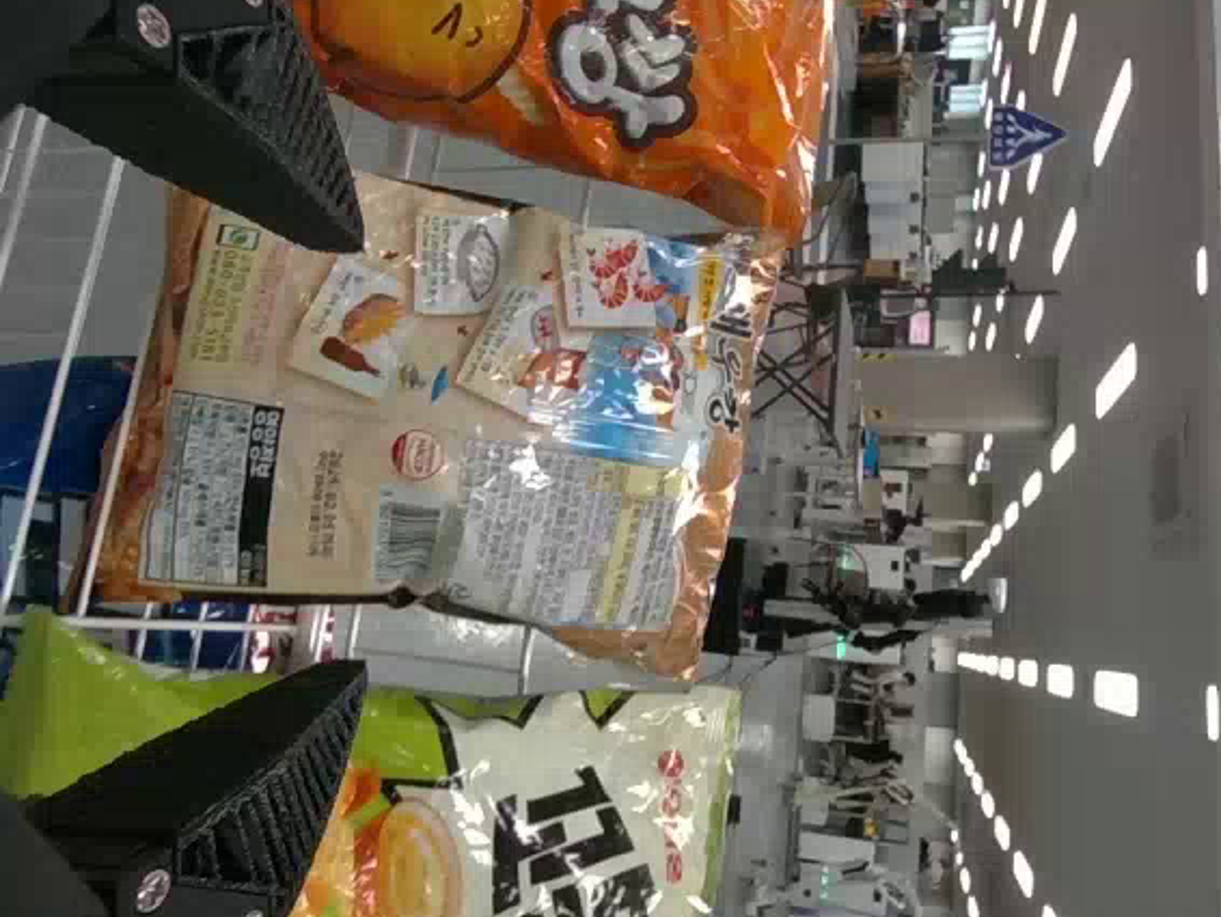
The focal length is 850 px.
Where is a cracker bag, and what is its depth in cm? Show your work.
Position in the image: (471, 415)
Edges: (144, 372), (738, 469)
Size in the image = sqrt((738 - 144)**2 + (469 - 372)**2) = 602 px
Actual size ~ 19.6 cm
Distance from the camera = focal length * actual size / size in the image = 850 * 19.6 / 602 = 27.7 cm
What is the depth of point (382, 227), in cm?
27.1
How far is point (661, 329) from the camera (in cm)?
28.7
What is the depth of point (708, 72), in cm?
31.0
